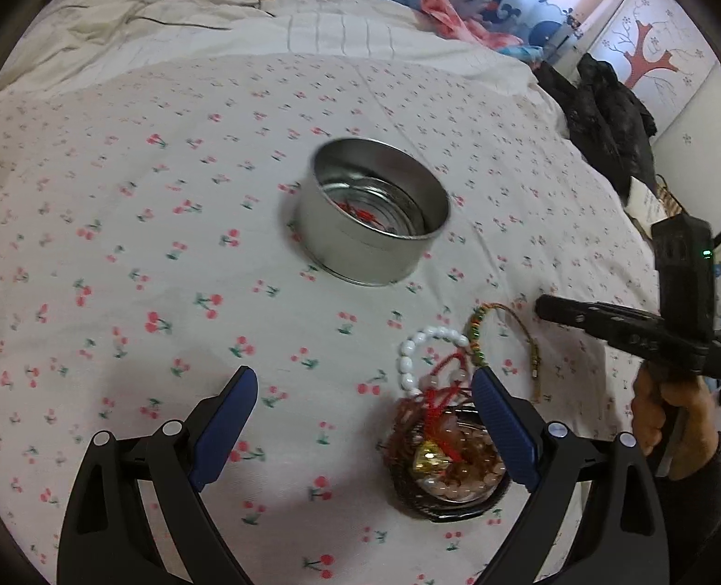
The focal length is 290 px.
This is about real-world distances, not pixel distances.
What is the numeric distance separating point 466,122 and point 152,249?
414 millimetres

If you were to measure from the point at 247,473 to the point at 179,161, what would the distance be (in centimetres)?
21.8

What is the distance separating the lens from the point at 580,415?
6.73 inches

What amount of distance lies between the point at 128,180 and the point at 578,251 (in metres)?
0.483

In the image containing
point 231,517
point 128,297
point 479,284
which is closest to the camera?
point 231,517

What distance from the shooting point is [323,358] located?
150 millimetres

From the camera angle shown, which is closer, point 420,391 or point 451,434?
point 451,434

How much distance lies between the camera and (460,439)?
14.0 cm

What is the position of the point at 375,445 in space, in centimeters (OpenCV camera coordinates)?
(0.8, 8.3, 13.9)

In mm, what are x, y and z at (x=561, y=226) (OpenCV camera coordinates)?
(261, -86, 297)

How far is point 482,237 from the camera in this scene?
9.14 inches

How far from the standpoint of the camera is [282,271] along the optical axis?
165mm

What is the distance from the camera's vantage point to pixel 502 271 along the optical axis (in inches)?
8.83

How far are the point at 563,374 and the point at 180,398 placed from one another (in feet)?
0.905

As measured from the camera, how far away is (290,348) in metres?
0.146

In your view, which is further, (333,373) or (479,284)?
(479,284)

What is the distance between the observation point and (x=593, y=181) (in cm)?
46.6

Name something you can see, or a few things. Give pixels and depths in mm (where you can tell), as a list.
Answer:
- round silver tin (371, 212): 208 mm
- braided red-green-yellow cord bracelet (503, 342)
- black garment (609, 124)
- white bead bracelet (422, 356)
- cherry-print bedsheet (133, 222): 140 mm
